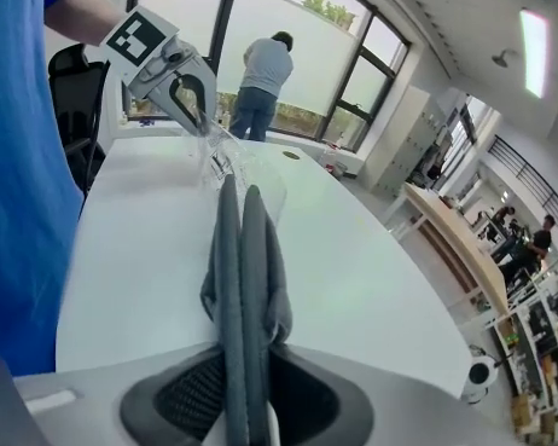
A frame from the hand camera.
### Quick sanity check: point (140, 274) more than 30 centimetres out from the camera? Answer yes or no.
no

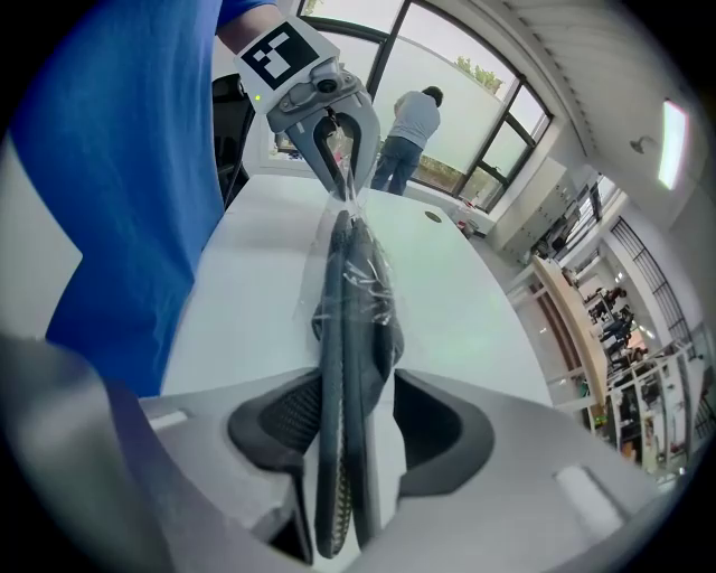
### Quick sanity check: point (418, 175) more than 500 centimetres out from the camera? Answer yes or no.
no

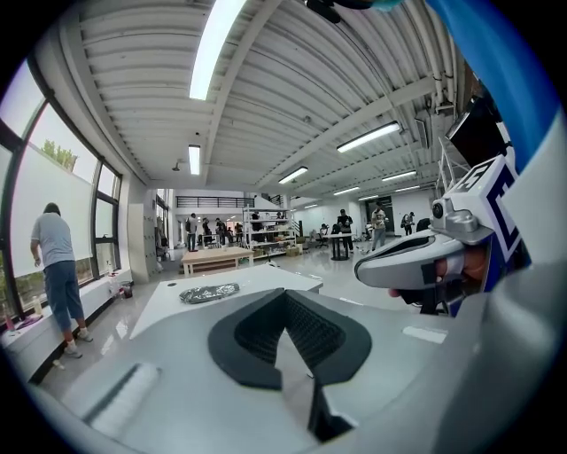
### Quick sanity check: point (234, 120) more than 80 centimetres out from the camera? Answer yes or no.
yes

